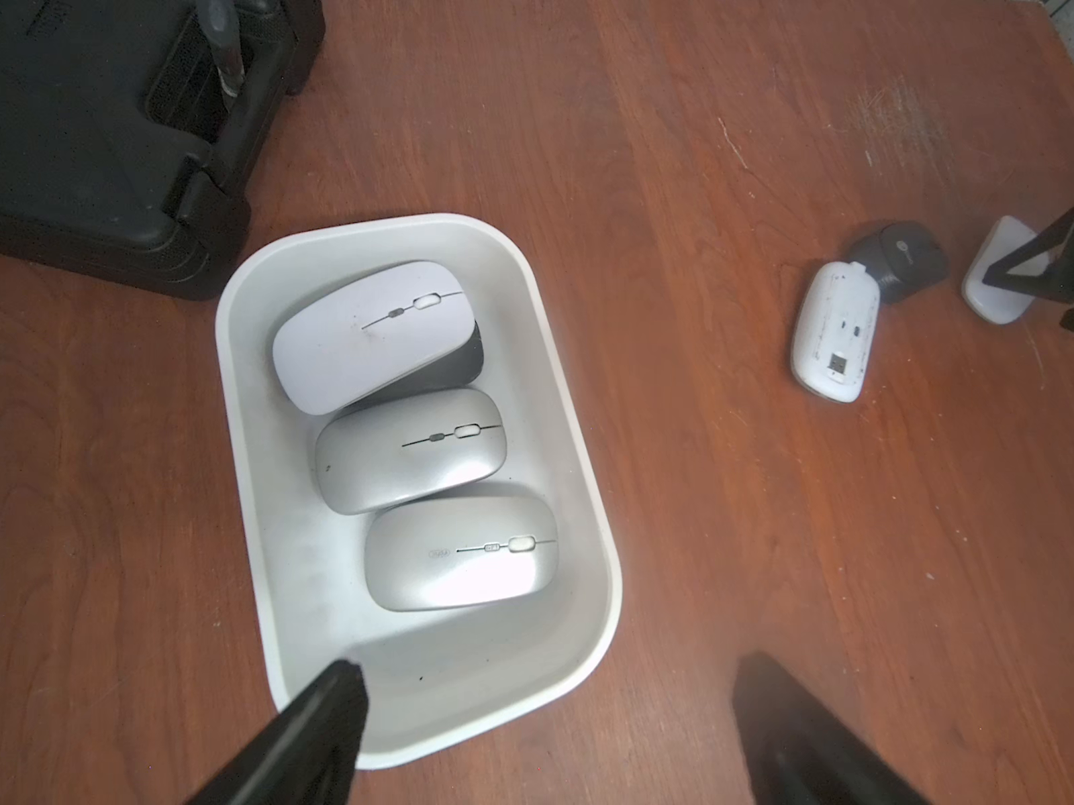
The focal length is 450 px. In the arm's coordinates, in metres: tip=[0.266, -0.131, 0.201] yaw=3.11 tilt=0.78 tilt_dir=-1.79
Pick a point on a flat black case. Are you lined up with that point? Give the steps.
Flat black case: at (60, 126)
Spot straight below the gripper: (500, 600)
Gap right in the image ≈ -0.237 m
Gap up in the image ≈ 0.222 m
Image right, in the arm's axes = (cos(yaw), sin(yaw)) = (cos(3.11), sin(3.11)) = (-1.000, 0.032)
Image up, in the arm's axes = (-sin(yaw), cos(yaw)) = (-0.032, -1.000)
Move = gap right × image right + gap up × image up = -0.237 × (-1.000, 0.032) + 0.222 × (-0.032, -1.000) = (0.230, -0.230) m
New position = tip + move = (0.266, -0.131) + (0.230, -0.230) = (0.496, -0.361) m
Length of the move = √(0.230² + (-0.230)²) = 0.325 m
Lined up (within 0.02 m)? 0.325 ≥ 0.02, so no
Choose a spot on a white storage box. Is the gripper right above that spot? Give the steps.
White storage box: at (237, 390)
Spot straight below the gripper: (500, 600)
Gap right in the image ≈ -0.131 m
Gap up in the image ≈ 0.092 m
Image right, in the arm's axes = (cos(yaw), sin(yaw)) = (cos(3.11), sin(3.11)) = (-1.000, 0.032)
Image up, in the arm's axes = (-sin(yaw), cos(yaw)) = (-0.032, -1.000)
Move = gap right × image right + gap up × image up = -0.131 × (-1.000, 0.032) + 0.092 × (-0.032, -1.000) = (0.128, -0.096) m
New position = tip + move = (0.266, -0.131) + (0.128, -0.096) = (0.394, -0.227) m
Length of the move = √(0.128² + (-0.096)²) = 0.160 m
Lined up (within 0.02 m)? 0.160 ≥ 0.02, so no
